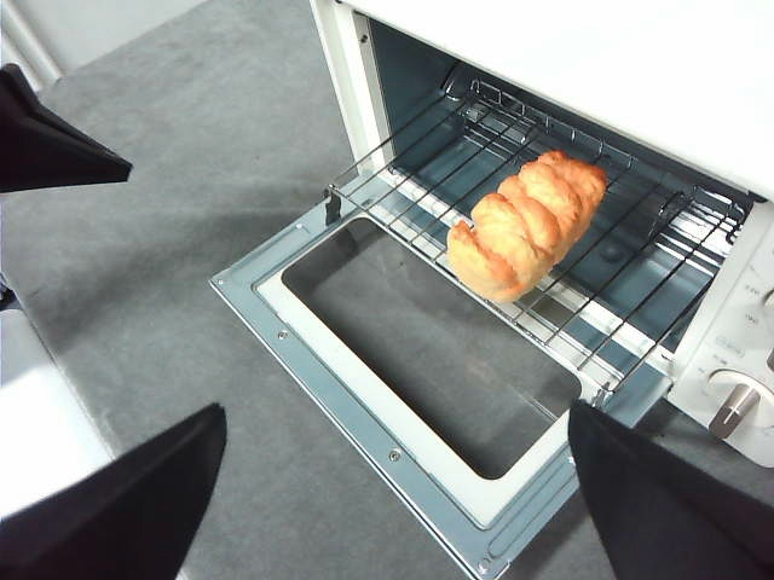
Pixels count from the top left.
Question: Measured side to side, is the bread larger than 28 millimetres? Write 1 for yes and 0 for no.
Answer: 1

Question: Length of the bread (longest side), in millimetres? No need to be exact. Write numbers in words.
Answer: one hundred nine millimetres

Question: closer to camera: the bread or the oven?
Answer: the bread

